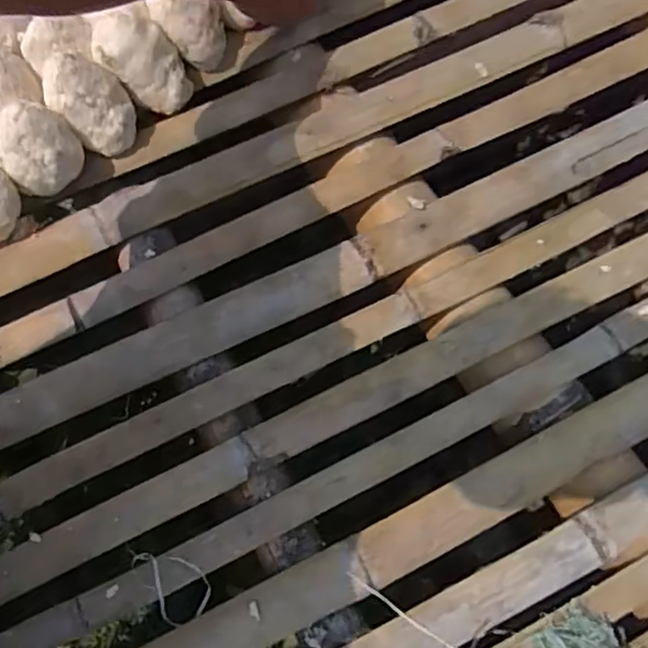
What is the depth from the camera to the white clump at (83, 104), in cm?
60.3
